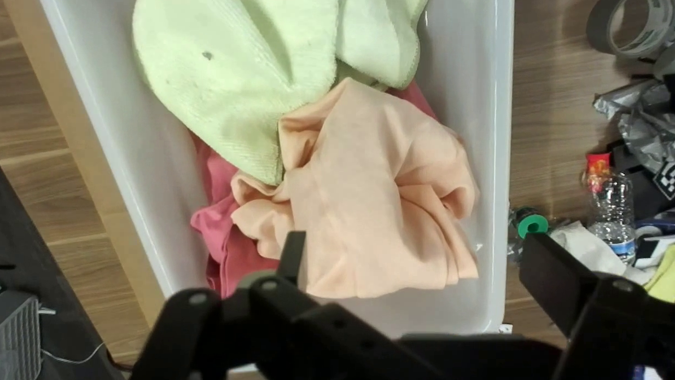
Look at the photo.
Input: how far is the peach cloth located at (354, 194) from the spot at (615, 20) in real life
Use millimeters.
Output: 530 millimeters.
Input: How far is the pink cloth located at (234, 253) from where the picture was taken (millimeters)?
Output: 343 millimeters.
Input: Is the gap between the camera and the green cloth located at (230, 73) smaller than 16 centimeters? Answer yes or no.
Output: No.
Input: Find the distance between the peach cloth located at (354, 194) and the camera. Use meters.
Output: 0.254 meters.
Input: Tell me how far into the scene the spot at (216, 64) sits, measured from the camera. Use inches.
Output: 11.1 inches.
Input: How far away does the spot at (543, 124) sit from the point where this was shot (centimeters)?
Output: 61.4 centimeters.
